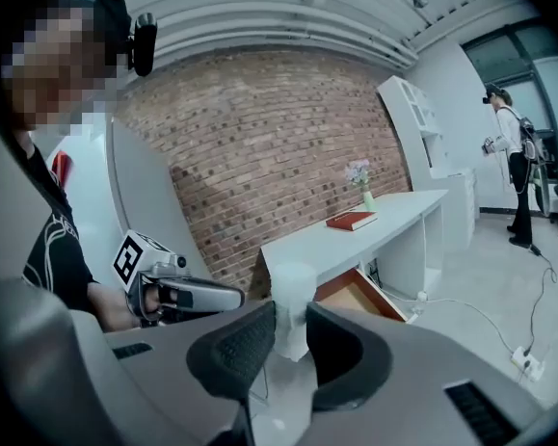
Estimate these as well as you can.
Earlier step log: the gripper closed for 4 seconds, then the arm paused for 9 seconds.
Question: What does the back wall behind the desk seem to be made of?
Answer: It seems to be made of reddish-brown bricks.

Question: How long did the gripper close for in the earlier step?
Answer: The gripper closed for 4 seconds.

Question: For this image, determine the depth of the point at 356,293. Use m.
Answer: 0.584

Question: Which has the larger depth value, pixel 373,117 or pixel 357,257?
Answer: pixel 373,117

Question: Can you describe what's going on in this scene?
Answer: A gripper with dark fingers is in the foreground with a pale, translucent object between its jaws. Someone on the left is using a hand-held device with a black-and-white marker, and another person stands at the far right wearing a headset and a backpack. Behind them are a white desk and a wall with exposed masonry.

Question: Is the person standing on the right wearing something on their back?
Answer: Yes, a backpack.

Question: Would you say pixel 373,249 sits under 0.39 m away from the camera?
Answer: no

